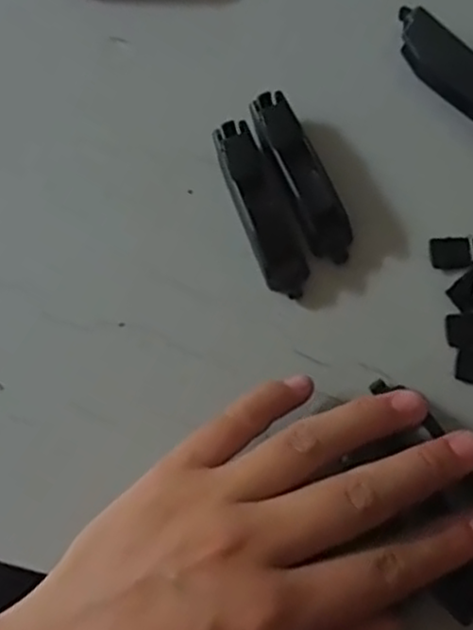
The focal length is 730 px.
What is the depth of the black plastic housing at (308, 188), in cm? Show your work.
Edges: (261, 93), (343, 263)
Actual size ≈ 7.7 cm
Size in the image = √((343 - 261)² + (263 - 93)²) = 189 px
Distance = focal length × actual size / size in the image = 730 × 7.7 / 189 = 29.7 cm
